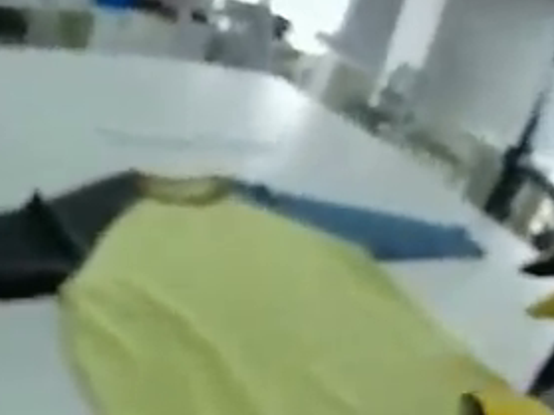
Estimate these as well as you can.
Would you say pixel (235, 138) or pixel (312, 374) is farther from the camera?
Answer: pixel (235, 138)
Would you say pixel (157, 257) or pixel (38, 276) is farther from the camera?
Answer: pixel (157, 257)
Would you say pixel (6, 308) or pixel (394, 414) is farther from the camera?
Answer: pixel (394, 414)
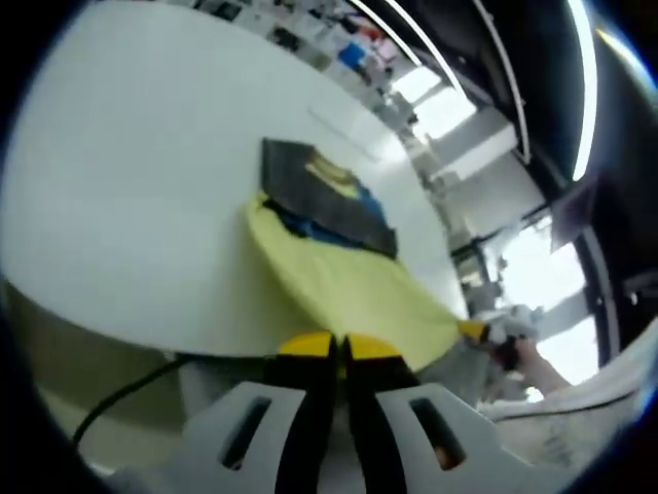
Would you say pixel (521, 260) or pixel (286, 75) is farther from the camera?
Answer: pixel (521, 260)
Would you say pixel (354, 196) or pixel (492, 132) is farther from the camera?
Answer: pixel (492, 132)
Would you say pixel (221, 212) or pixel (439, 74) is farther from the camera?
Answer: pixel (439, 74)
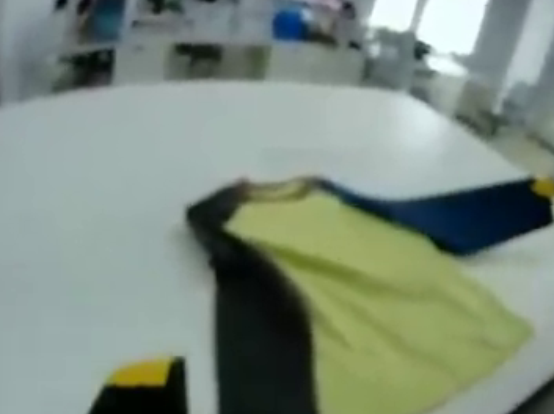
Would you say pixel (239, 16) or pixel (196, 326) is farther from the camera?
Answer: pixel (239, 16)
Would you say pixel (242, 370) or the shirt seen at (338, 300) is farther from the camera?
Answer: shirt seen at (338, 300)
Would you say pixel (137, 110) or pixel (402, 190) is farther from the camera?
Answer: pixel (137, 110)
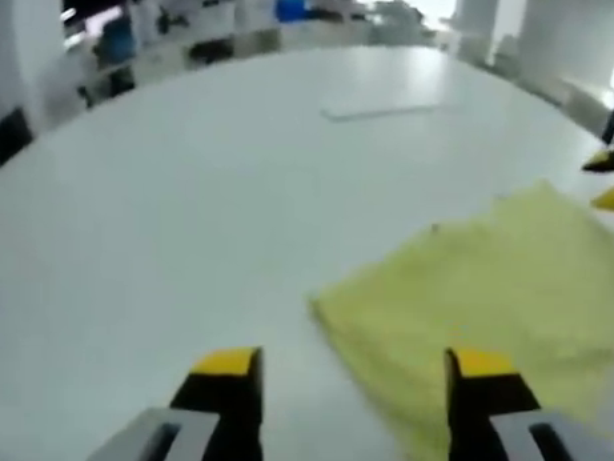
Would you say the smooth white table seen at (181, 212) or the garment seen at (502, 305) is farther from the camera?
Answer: smooth white table
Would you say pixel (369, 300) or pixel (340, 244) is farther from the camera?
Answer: pixel (340, 244)
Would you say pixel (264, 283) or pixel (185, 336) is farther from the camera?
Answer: pixel (264, 283)
